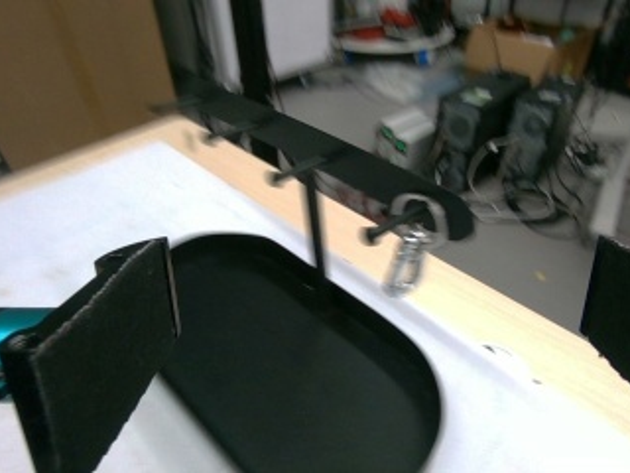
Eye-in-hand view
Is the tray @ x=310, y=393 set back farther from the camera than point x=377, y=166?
Yes
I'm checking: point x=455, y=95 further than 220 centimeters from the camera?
No
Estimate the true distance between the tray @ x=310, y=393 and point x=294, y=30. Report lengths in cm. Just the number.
236.5
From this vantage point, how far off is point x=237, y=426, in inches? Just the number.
12.2
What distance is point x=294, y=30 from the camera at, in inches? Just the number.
92.0
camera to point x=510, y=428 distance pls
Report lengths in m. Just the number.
0.303
